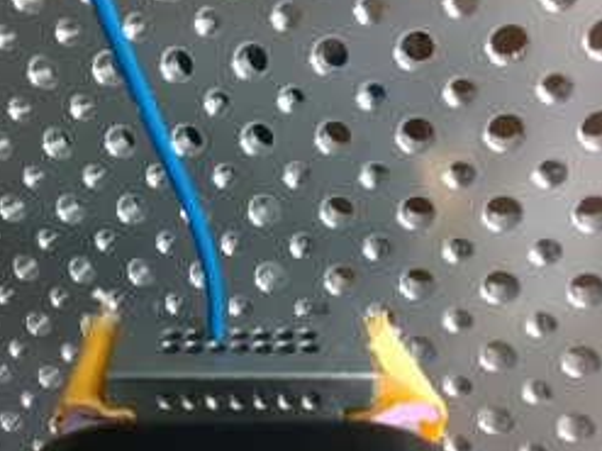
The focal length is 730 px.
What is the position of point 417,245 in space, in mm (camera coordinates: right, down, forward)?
(30, 5, 193)

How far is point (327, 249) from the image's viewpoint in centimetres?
20.0

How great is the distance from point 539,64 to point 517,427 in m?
0.098

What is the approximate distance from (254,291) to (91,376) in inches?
3.82

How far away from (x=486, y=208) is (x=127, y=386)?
10.9 centimetres

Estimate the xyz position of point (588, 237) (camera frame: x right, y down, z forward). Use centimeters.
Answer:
(6.8, 0.3, 18.4)

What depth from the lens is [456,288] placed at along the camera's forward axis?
19.6 cm

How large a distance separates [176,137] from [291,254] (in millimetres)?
45

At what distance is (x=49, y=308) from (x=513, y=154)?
0.475 ft

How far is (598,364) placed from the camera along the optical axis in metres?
0.196

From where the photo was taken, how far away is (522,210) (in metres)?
0.185

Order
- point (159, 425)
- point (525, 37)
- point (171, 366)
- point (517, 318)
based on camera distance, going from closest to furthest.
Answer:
point (159, 425)
point (171, 366)
point (525, 37)
point (517, 318)

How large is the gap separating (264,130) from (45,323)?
0.100 m

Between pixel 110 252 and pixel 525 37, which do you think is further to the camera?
pixel 110 252

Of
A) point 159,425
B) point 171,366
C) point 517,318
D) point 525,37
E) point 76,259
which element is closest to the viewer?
point 159,425

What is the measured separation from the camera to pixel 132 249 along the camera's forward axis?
21.3cm

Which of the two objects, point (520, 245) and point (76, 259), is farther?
point (76, 259)

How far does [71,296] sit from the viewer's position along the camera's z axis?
0.736ft

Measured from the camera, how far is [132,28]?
190 mm

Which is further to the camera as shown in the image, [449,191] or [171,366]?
[449,191]

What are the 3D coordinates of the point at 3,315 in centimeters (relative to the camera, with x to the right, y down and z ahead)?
(-9.7, 3.0, 23.3)

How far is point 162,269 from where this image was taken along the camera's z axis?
8.40 inches

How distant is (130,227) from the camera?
0.690ft
